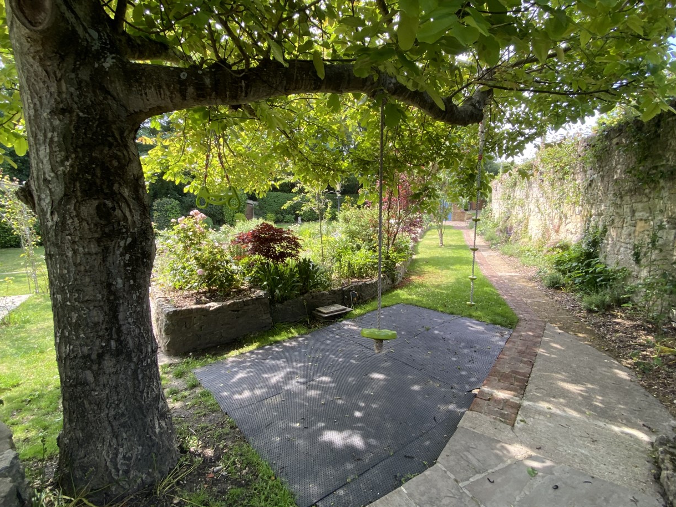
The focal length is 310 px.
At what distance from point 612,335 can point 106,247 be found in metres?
5.40

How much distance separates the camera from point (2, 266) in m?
9.03

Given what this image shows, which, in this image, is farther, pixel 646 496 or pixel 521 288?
pixel 521 288

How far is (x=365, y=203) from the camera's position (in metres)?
10.7

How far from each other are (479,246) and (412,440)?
11882 millimetres

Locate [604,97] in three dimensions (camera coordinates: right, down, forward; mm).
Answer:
(2121, -1239, 2475)

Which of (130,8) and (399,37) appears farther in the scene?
(130,8)

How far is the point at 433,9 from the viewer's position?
2.84ft

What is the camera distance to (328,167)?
3.79 m

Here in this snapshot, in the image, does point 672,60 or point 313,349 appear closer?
point 672,60

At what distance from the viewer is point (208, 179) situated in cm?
412

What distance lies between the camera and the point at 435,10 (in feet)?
2.86

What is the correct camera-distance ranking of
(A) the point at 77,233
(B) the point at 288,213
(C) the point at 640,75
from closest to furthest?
(A) the point at 77,233 < (C) the point at 640,75 < (B) the point at 288,213

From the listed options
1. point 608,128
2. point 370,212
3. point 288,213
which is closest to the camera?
point 608,128

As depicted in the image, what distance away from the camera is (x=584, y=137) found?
21.4 ft

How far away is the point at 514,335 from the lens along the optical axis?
13.5 feet

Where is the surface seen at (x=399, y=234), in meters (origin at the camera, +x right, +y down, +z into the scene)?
(1.88, -0.58, 9.58)

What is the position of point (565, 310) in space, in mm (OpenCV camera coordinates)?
(3746, 939, 5095)

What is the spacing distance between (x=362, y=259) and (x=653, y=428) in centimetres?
467

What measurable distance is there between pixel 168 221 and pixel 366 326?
529 inches

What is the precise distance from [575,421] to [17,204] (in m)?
8.55

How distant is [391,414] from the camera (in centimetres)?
256

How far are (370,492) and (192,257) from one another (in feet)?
12.1
